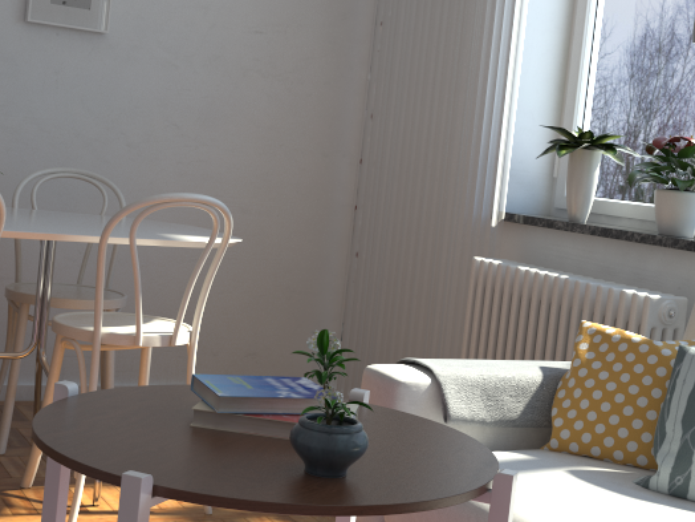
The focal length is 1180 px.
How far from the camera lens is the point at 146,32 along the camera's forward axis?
4.63 meters

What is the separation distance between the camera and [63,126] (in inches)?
178

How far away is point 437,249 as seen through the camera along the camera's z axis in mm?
4405

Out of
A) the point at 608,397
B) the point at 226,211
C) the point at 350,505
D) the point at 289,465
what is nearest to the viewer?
the point at 350,505

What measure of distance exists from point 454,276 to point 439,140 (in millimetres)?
531

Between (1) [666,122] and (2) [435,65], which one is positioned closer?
(1) [666,122]

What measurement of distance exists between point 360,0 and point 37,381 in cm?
222

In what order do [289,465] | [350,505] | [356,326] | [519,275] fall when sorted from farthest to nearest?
[356,326]
[519,275]
[289,465]
[350,505]

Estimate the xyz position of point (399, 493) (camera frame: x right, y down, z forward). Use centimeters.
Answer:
(6, 27, 137)

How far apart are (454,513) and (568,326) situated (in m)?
1.37

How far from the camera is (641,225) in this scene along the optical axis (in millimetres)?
3865

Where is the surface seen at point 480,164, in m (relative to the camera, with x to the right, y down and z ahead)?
(0.47, -0.34, 4.15)

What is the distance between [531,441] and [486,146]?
5.35 ft

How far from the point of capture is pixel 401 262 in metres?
4.62

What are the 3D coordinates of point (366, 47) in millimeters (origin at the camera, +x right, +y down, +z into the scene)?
(84, -930, 5091)

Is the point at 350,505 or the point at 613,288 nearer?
the point at 350,505

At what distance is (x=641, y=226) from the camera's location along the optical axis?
387cm

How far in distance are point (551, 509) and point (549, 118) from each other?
2287 millimetres

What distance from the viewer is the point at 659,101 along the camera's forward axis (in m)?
3.86

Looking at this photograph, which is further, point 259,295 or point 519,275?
point 259,295

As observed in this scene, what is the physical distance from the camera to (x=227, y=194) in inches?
192

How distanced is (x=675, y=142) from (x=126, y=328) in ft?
6.02

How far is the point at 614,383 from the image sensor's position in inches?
103
